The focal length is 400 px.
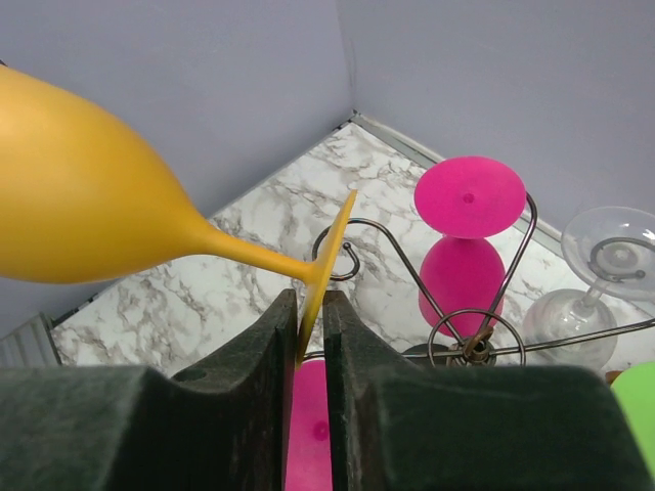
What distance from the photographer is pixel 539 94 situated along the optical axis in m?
0.527

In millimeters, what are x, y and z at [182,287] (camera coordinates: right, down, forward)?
(-255, 70, 698)

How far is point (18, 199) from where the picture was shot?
0.430ft

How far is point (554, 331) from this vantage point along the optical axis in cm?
28.9

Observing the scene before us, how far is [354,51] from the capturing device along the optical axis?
2.566ft

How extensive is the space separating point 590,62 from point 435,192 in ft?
1.045

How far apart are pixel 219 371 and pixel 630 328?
249 millimetres

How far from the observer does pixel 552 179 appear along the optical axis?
595 mm

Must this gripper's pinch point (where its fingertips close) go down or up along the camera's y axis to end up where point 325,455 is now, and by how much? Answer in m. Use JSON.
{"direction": "down", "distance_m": 0.091}

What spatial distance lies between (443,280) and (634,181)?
1.108ft

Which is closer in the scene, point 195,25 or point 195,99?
point 195,25

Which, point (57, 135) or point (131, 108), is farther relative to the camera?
point (131, 108)

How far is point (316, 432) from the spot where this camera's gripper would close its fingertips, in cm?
10.7

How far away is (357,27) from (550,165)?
0.420 m

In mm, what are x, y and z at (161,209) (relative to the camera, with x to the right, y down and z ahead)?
(-63, -14, 150)

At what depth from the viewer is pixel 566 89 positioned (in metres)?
0.493

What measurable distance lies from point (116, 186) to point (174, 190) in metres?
0.021

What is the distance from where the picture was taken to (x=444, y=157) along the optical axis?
760 mm

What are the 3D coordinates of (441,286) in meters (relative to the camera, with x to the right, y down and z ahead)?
(0.096, 0.034, 0.346)

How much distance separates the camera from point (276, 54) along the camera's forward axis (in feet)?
2.333

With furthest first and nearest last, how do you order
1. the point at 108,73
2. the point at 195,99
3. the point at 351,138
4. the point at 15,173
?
1. the point at 351,138
2. the point at 195,99
3. the point at 108,73
4. the point at 15,173

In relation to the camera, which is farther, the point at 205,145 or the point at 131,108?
the point at 205,145

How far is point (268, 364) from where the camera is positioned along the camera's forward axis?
0.274ft

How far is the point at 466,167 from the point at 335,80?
24.16 inches

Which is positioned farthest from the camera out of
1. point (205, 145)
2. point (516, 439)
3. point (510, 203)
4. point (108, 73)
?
point (205, 145)

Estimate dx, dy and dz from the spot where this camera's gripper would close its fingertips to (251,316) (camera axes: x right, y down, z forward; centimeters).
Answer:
(-11.8, 9.2, 49.5)

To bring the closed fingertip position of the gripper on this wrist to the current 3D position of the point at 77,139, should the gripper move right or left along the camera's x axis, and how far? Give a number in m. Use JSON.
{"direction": "left", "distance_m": 0.082}
